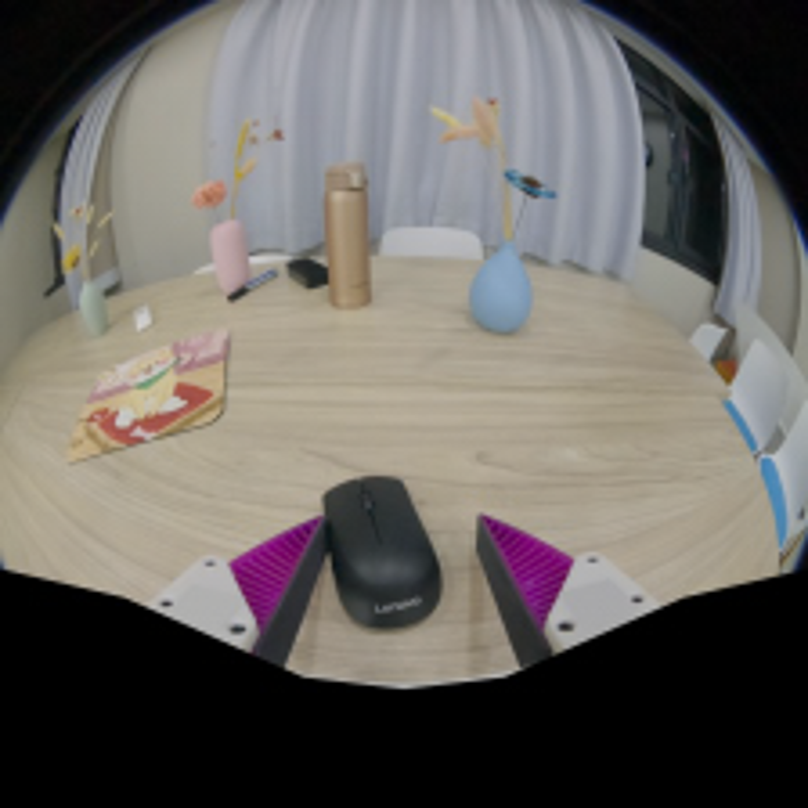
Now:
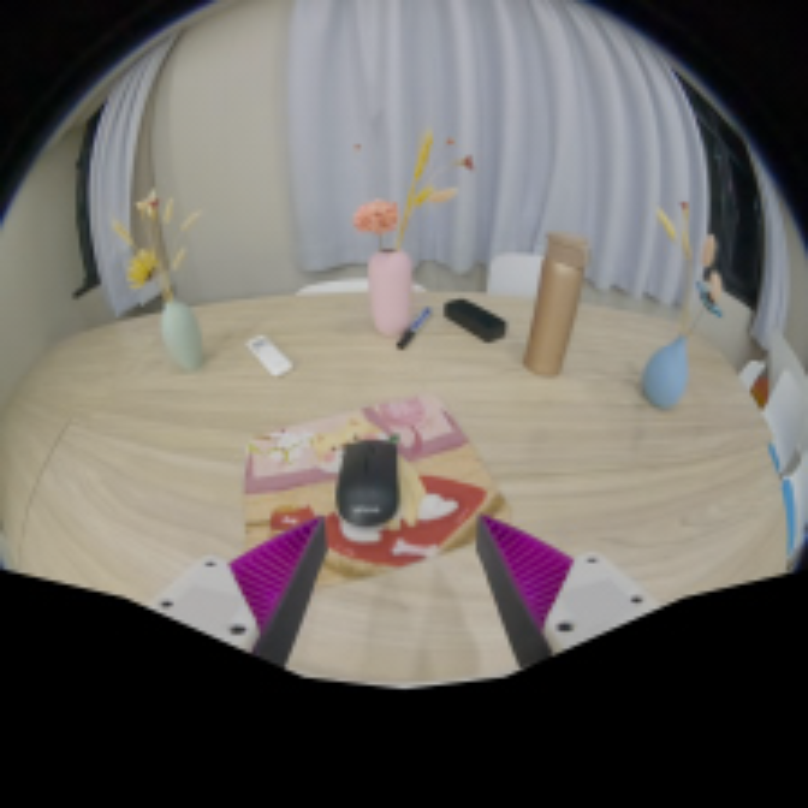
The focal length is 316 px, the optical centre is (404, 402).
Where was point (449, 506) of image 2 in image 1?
[180, 404]
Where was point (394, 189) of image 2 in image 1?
[286, 176]
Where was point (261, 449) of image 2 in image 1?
[106, 376]
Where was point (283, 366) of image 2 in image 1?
[145, 323]
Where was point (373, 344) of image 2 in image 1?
[215, 301]
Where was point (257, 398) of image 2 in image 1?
[122, 346]
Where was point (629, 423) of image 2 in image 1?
[430, 344]
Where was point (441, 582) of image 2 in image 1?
[146, 459]
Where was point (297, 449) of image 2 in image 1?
[123, 373]
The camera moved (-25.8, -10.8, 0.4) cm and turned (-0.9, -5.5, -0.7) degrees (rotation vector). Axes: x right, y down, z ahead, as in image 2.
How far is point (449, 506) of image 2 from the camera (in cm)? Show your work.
Match in image 1: (180, 404)
Lens distortion: too large to triangulate
Estimated depth ~ 29.6 cm
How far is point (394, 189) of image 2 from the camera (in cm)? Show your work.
Match in image 1: (286, 176)
Lens distortion: too large to triangulate
Estimated depth ~ 75.6 cm
